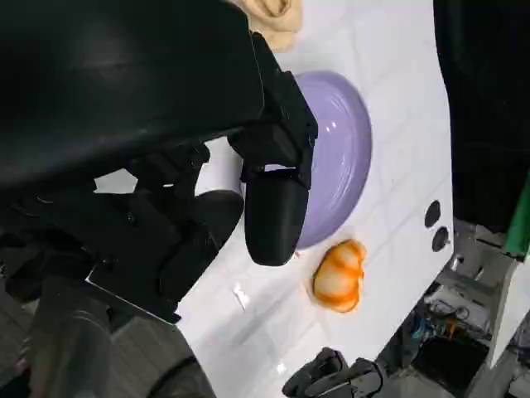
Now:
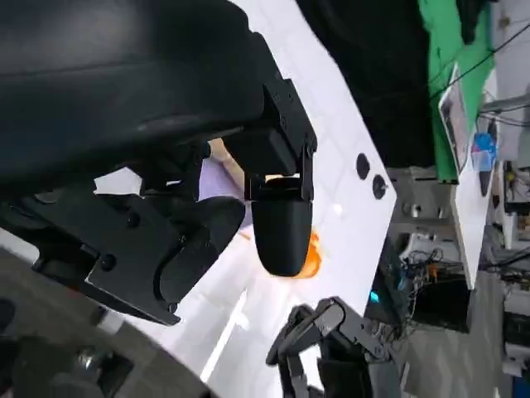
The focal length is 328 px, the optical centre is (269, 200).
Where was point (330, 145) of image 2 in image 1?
[408, 184]
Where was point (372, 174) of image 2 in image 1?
[438, 225]
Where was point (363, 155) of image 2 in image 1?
[438, 203]
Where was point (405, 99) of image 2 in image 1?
[502, 156]
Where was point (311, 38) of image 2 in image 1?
[434, 67]
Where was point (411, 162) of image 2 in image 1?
[481, 221]
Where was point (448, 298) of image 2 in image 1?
[456, 359]
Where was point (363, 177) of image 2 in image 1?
[428, 226]
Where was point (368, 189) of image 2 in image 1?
[428, 238]
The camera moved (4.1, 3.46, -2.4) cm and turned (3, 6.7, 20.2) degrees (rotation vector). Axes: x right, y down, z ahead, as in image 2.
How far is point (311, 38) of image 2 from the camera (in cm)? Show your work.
In image 1: (434, 67)
Lens distortion: small
Without the rotation = (434, 67) rotated by (-3, -6.7, -20.2) degrees = (338, 52)
Shift in x = 338 - 311 = 27 px
Pixels from centre = 338 - 269 = 69 px
Depth = (focal length * move right - pixels from centre * move ahead) / shift = (328 * 4.1 - 69 * (-2.4)) / 27 = (1344.8 - (-165.6)) / 27 = 1510.4 / 27 = 55.9 cm
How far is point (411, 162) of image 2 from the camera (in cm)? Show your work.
In image 1: (481, 221)
Lens distortion: small
Without the rotation = (481, 221) rotated by (-3, -6.7, -20.2) degrees = (428, 173)
Shift in x = 428 - 411 = 17 px
Pixels from centre = 428 - 269 = 159 px
Depth = (focal length * move right - pixels from centre * move ahead) / shift = (328 * 4.1 - 159 * (-2.4)) / 17 = (1344.8 - (-381.6)) / 17 = 1726.4 / 17 = 101.6 cm
